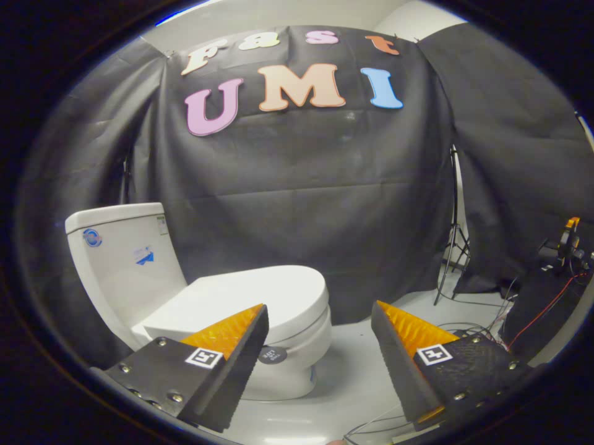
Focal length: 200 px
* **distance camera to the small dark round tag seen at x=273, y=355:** 9.1 inches
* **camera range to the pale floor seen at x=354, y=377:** 19.4 inches
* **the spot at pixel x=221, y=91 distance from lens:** 29.0 inches
